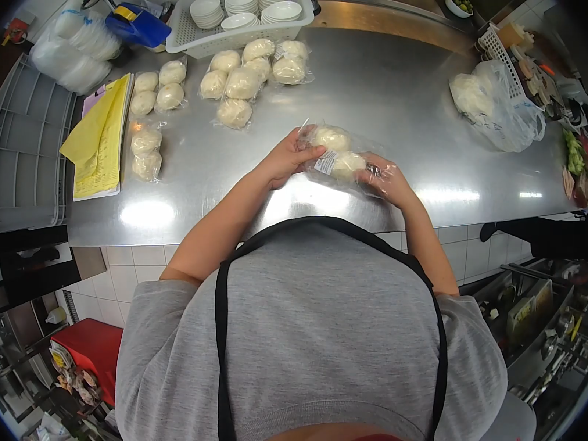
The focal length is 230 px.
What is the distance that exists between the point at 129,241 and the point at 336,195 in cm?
79.7

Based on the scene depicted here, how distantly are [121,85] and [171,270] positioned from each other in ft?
1.74

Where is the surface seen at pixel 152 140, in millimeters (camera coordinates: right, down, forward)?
(-282, -161, 366)

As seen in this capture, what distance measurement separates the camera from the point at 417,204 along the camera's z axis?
33.8 centimetres

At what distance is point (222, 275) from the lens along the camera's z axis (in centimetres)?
18.2

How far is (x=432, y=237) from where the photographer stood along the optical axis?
32.4 centimetres

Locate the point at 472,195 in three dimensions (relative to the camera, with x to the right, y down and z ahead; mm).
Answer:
(436, -62, 424)

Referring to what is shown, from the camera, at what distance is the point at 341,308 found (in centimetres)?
16.6

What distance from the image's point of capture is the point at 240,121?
39.3cm

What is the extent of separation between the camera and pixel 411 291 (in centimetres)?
17.0

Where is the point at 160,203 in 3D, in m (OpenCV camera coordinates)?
(-0.285, -0.038, 0.424)

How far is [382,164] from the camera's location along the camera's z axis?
342 millimetres

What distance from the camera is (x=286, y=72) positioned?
0.36 metres

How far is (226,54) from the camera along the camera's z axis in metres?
0.36

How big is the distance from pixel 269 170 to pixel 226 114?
6.03 inches

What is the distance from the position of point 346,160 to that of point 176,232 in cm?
36.0

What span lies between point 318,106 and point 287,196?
0.62 metres
